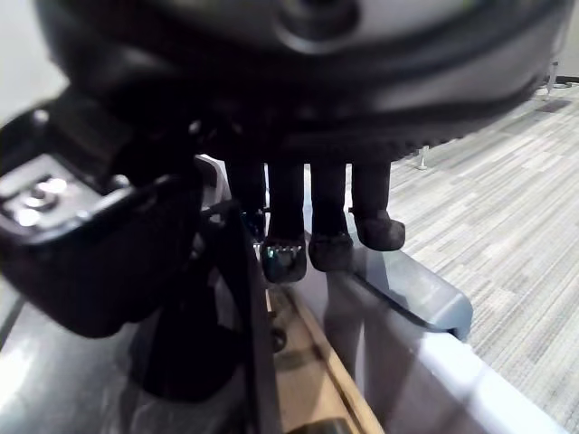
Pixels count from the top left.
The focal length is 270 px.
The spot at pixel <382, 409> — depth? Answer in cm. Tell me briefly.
About 10.7cm from the camera.
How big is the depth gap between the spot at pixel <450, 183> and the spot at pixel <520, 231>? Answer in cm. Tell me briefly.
By about 26.2cm.
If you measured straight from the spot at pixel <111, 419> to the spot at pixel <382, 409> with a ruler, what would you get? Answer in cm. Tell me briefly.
About 9.2cm apart.
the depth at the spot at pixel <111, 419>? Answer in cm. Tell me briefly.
The spot at pixel <111, 419> sits about 6.4cm away.
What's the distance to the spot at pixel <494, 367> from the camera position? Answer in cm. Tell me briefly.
Its depth is about 58.7cm.
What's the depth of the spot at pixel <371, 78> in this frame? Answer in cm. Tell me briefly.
4.8cm, roughly.
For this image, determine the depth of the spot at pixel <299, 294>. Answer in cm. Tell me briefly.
Around 11.8cm.
